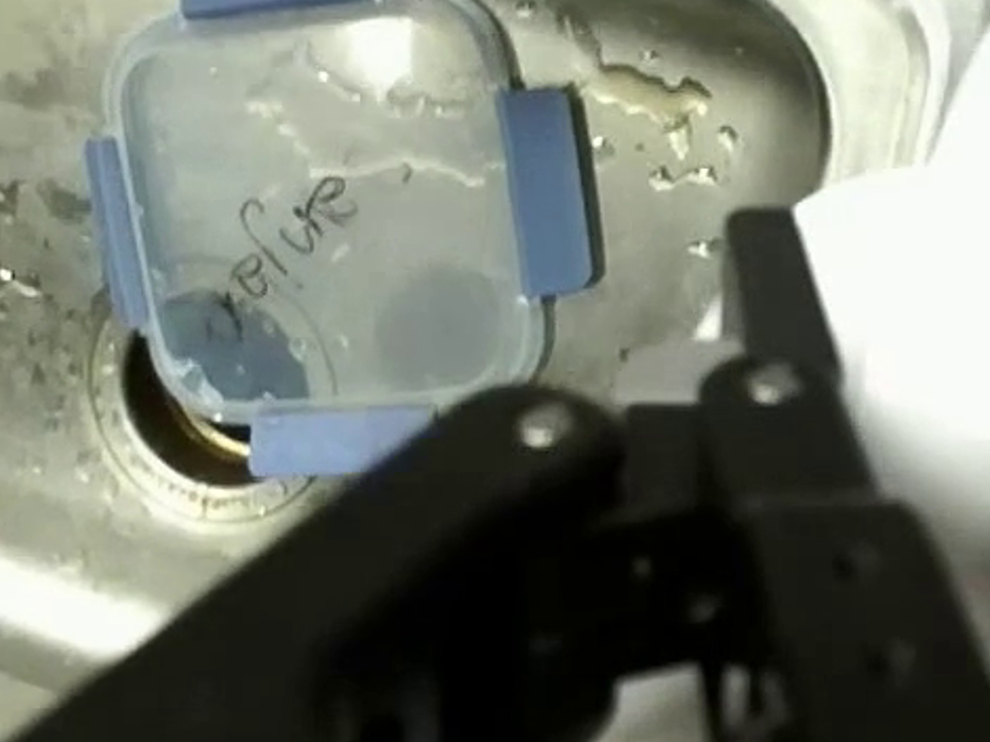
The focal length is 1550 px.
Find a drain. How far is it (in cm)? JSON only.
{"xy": [180, 454], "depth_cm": 67.3}
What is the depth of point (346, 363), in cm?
63.0
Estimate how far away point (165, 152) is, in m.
0.638
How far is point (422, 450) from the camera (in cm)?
11.6
